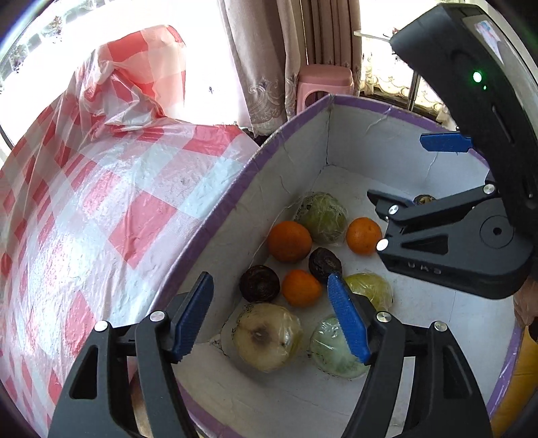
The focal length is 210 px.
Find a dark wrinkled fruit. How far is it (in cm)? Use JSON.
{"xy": [258, 283], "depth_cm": 19.3}
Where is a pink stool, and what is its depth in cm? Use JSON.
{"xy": [335, 79], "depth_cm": 77.0}
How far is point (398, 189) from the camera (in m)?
0.26
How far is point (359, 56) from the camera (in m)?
0.90
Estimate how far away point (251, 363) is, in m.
0.15
